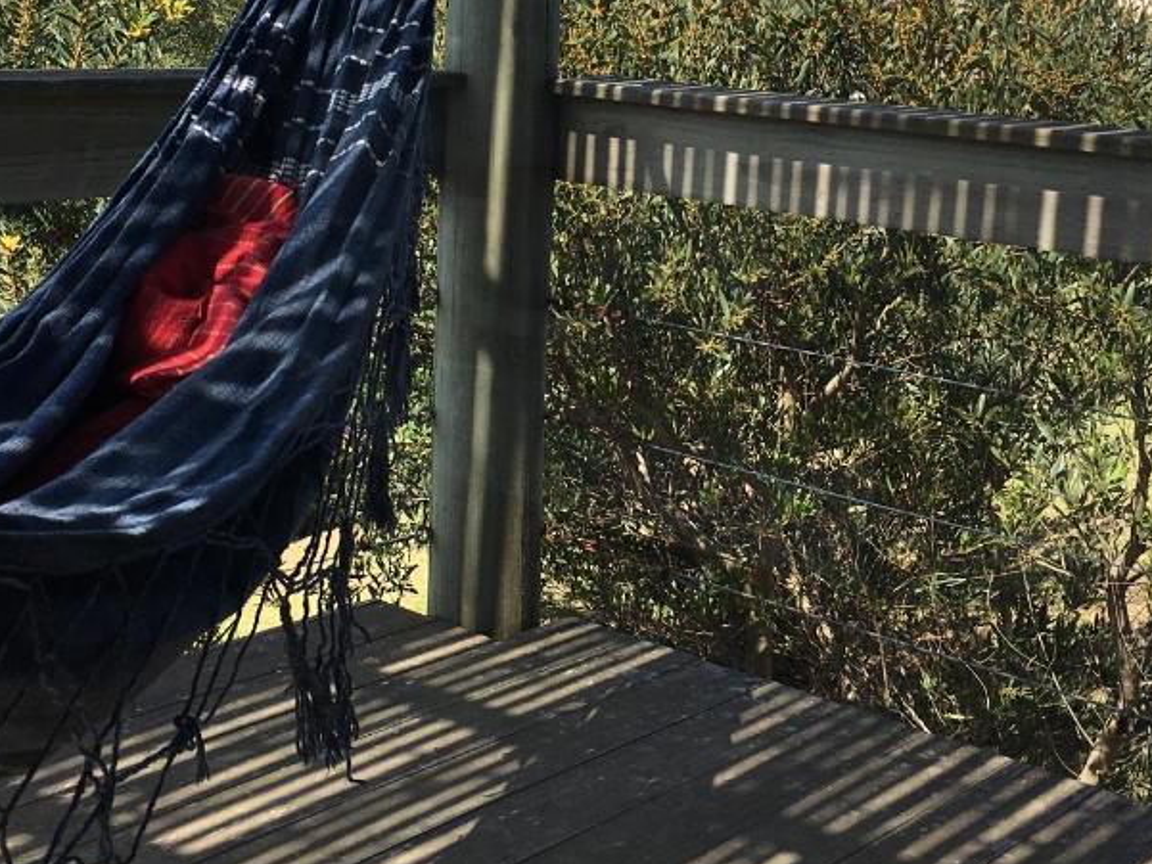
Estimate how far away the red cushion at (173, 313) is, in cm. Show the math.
Edge pixels: (237, 174), (47, 481)
Real size ≈ 34.0 cm
Apparent size = √((237 - 47)² + (481 - 174)²) = 361 px
Focal length ≈ 1820 px
Depth = focal length · real size / apparent size = 1820 · 34.0 / 361 = 171.4 cm
